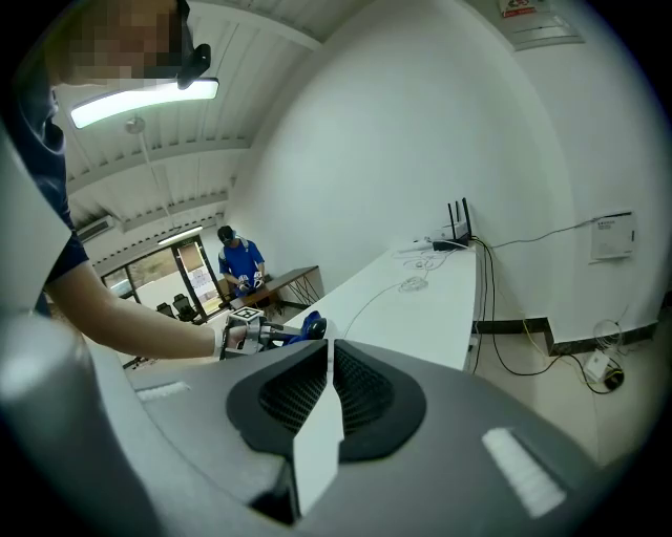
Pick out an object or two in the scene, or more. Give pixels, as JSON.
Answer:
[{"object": "cloth", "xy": [305, 327]}]

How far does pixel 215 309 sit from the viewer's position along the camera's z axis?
3675mm

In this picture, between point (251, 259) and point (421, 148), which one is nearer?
point (421, 148)

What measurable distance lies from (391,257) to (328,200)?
76.7 cm

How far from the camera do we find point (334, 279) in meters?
1.681

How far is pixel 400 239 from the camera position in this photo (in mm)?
1058

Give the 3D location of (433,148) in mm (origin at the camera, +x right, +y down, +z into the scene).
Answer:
(560, -643, 692)

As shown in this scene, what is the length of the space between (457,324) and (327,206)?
1.311 m

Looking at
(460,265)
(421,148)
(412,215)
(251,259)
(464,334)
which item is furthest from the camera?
(251,259)

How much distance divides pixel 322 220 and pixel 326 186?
322 millimetres

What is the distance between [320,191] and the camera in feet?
4.437

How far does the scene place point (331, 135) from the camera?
1058 mm

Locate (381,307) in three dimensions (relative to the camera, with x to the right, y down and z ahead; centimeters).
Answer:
(14.9, 14.1, 47.0)

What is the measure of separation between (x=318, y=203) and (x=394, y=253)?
32.98 inches

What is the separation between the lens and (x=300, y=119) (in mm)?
1149

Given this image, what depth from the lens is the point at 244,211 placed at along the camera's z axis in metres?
2.629

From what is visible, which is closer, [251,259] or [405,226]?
[405,226]

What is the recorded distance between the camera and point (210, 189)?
8.505ft
